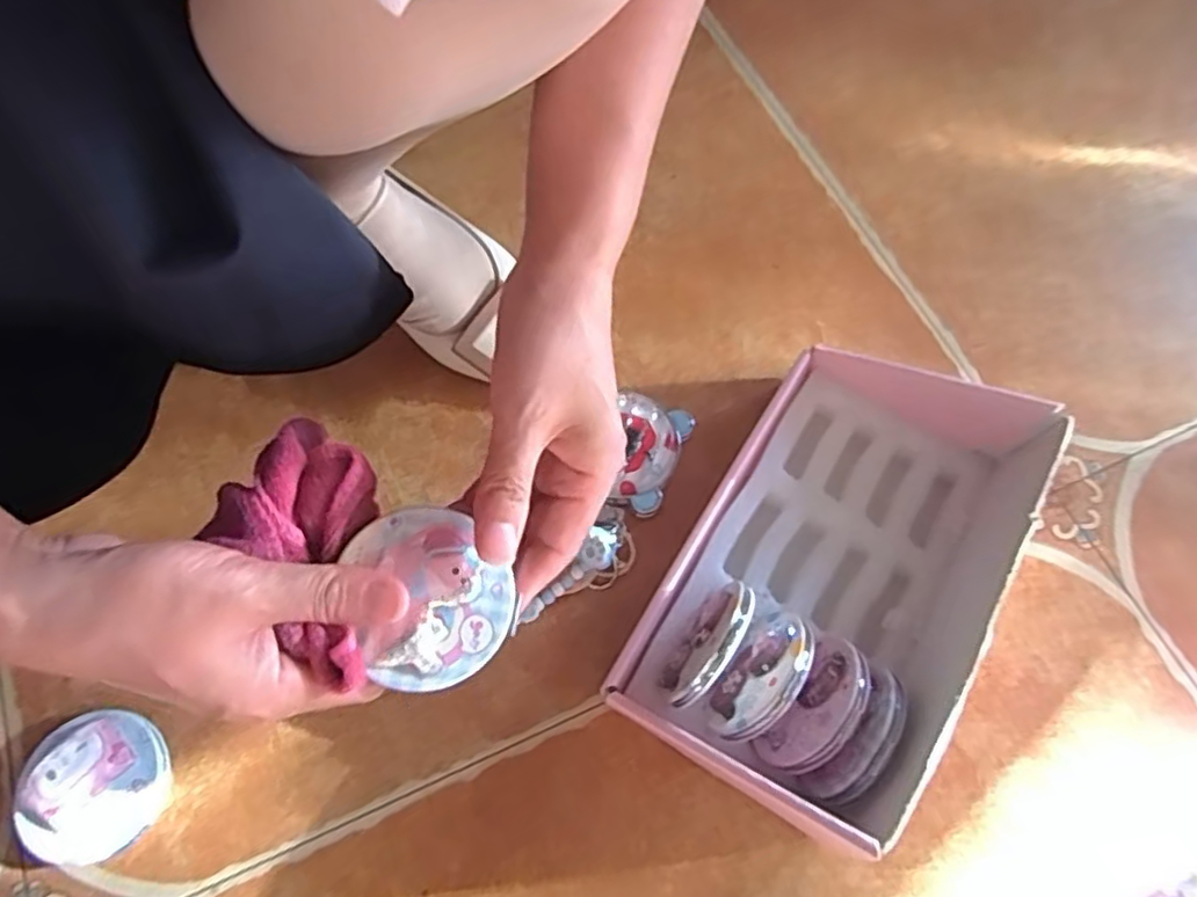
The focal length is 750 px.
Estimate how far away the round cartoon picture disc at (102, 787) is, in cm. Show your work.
Opposite edges: (14, 787), (172, 787)
Physical span ~ 8.0 cm
Span in the image = 172 - 14 = 158 px
Distance from the camera = focal length * physical span / span in the image = 750 * 8.0 / 158 = 38.0 cm
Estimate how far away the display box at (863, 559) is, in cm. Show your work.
Opposite edges: (989, 385), (757, 802)
Physical span ~ 25.4 cm
Span in the image = sqrt((989 - 757)**2 + (802 - 385)**2) = 477 px
Distance from the camera = focal length * physical span / span in the image = 750 * 25.4 / 477 = 39.9 cm
